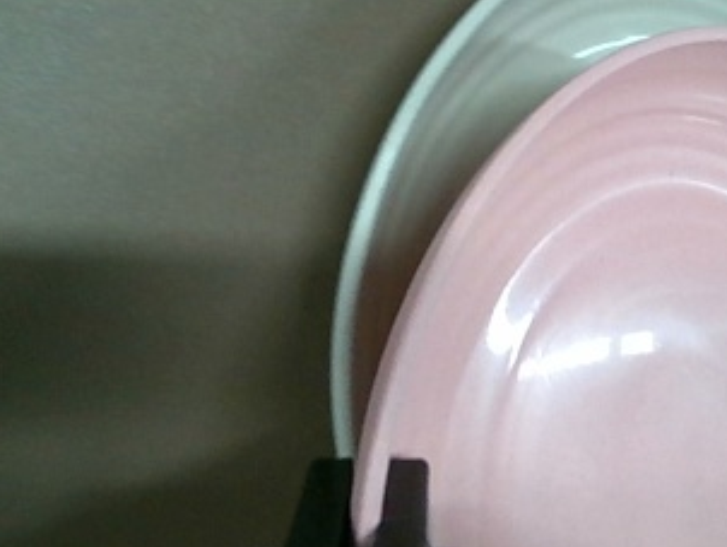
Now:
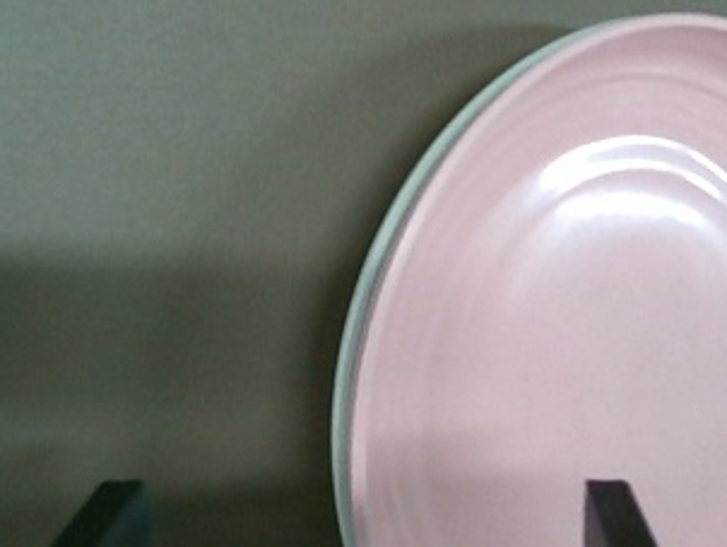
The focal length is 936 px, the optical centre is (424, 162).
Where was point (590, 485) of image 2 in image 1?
on the gripper
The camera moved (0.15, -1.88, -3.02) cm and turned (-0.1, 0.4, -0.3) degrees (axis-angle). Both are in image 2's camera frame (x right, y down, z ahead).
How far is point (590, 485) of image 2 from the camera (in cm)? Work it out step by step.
In image 1: it moves with the camera, so can't triangulate
Estimated depth ≈ 14.8 cm
